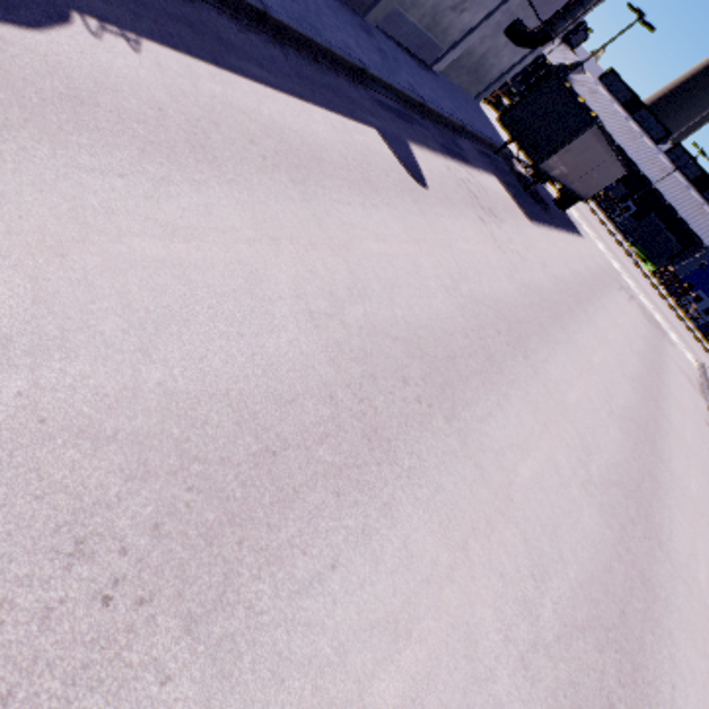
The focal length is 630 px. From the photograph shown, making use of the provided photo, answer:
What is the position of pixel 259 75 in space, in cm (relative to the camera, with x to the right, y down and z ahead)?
(-161, -477, 1000)

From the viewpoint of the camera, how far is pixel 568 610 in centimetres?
798

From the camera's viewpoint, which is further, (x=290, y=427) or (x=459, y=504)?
(x=459, y=504)

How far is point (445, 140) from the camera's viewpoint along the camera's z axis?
21.2m

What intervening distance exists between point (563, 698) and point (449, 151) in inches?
660

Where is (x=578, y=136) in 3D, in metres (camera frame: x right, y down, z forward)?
(8.47, -8.58, 24.96)

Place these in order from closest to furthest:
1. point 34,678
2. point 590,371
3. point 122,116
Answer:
point 34,678 < point 122,116 < point 590,371

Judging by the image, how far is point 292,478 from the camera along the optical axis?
16.9 ft

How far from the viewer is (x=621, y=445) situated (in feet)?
48.4

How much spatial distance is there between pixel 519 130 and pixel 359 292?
2041cm

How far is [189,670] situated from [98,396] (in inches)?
64.6

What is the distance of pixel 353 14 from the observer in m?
20.4

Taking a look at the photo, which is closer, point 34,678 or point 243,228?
point 34,678

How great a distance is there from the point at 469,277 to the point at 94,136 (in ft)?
29.5

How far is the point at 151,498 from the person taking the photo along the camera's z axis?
391 cm

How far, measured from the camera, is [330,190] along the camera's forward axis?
31.3 ft

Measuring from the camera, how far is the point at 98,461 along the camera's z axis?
12.2 feet

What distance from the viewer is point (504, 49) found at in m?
32.6

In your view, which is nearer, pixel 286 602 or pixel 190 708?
pixel 190 708

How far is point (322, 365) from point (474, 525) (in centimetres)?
240

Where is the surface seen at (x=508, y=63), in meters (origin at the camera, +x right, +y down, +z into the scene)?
(8.39, -16.29, 34.68)

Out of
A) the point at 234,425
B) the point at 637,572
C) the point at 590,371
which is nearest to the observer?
the point at 234,425

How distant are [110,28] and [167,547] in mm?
6071
